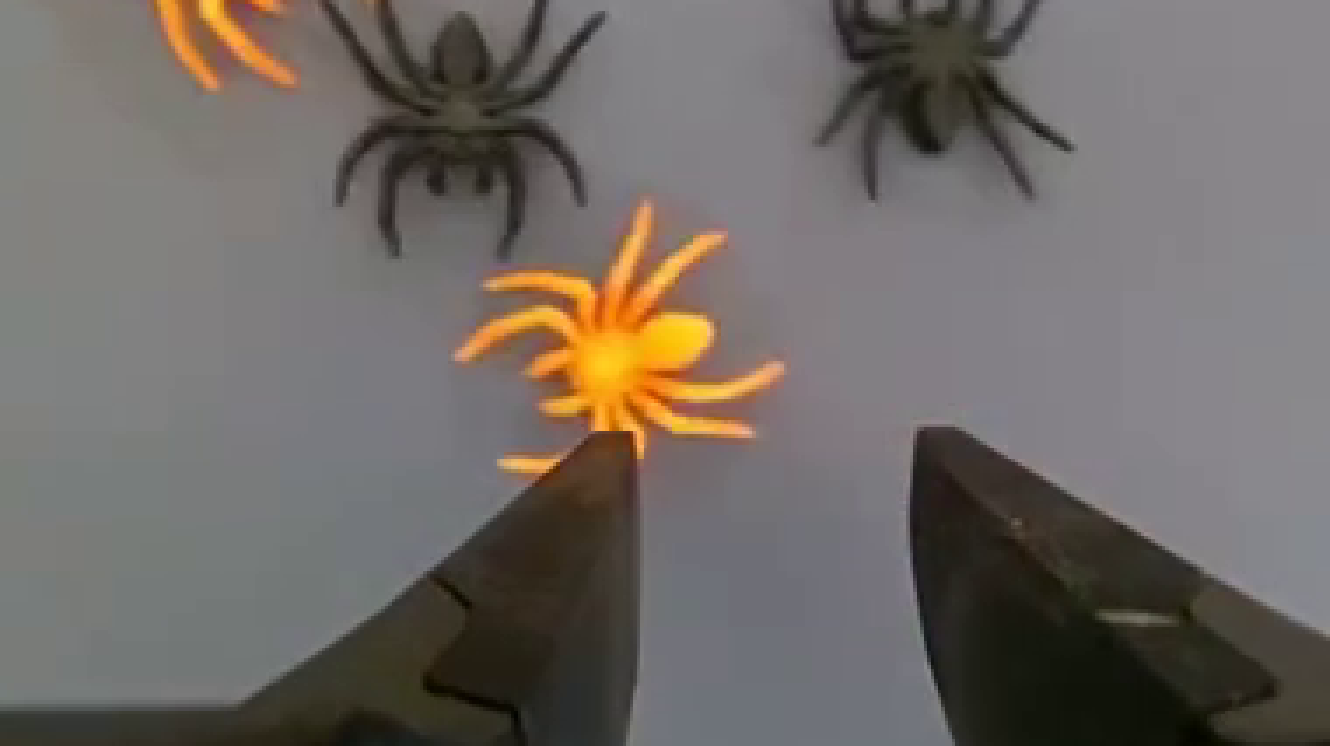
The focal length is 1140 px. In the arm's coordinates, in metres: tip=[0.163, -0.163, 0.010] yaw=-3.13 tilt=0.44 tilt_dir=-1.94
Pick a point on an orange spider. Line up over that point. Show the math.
Orange spider: at (617, 358)
Where the gripper would land: (733, 467)
Offset right in the picture ~ -0.014 m
Offset up in the picture ~ 0.012 m
Picture right, in the arm's axes = (cos(yaw), sin(yaw)) = (cos(-3.13), sin(-3.13)) = (-1.000, -0.012)
Picture up, in the arm's axes = (-sin(yaw), cos(yaw)) = (0.012, -1.000)
Move = offset right * picture right + offset up * picture up = -0.014 * (-1.000, -0.012) + 0.012 * (0.012, -1.000) = (0.014, -0.012) m
Goal = tip + move = (0.163, -0.163) + (0.014, -0.012) = (0.177, -0.175) m
Length of the move = sqrt(0.014**2 + (-0.012)**2) = 0.018 m
Lined up before the move (within 0.02 m)? 0.018 < 0.02, so yes
